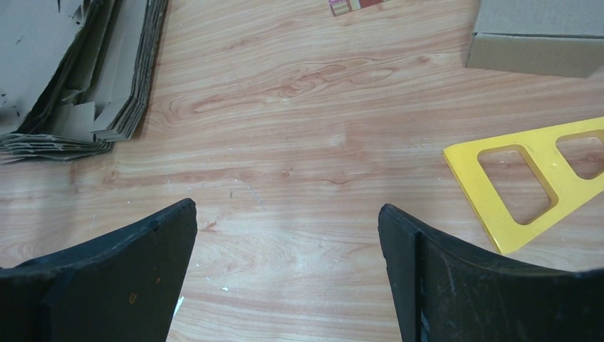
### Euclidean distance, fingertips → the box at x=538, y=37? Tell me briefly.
231 millimetres away.

